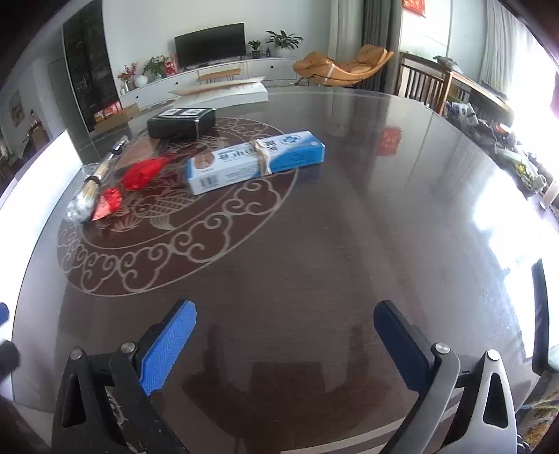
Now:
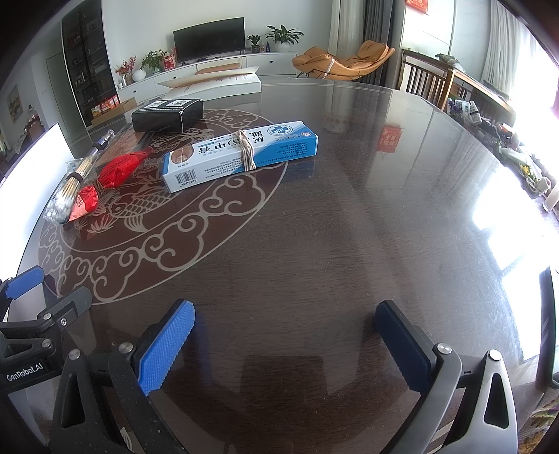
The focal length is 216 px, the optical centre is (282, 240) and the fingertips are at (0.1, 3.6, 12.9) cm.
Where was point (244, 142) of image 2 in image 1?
[260, 151]
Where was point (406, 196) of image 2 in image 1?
[406, 198]
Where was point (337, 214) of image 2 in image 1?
[343, 215]
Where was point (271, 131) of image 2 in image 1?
[283, 140]
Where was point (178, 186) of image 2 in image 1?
[201, 189]
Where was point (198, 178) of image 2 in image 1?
[220, 182]
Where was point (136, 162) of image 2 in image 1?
[158, 167]
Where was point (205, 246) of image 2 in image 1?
[231, 240]
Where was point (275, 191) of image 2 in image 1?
[288, 193]
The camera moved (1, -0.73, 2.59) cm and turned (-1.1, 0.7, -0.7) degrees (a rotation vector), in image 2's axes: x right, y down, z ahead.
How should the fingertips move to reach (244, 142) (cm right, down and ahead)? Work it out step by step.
Match in image 1: (260, 151)
Lens distortion: too large to triangulate
Depth ≈ 17.1 cm
Right of the camera ≈ -3.3 cm
Down from the camera ≈ -8.4 cm
Offset = (right, down, depth) − fingertips = (-3.3, -8.4, 17.1) − (0.1, 3.6, 12.9) = (-3.4, -12.0, 4.2) cm
If I closed now, would that point be between the fingertips? no
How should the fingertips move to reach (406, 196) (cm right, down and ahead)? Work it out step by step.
Match in image 1: (406, 198)
Lens distortion: too large to triangulate
Depth ≈ 16.9 cm
Right of the camera ≈ 11.2 cm
Down from the camera ≈ -4.0 cm
Offset = (right, down, depth) − fingertips = (11.2, -4.0, 16.9) − (0.1, 3.6, 12.9) = (11.1, -7.6, 4.0) cm
If I closed now, would that point be between the fingertips? no
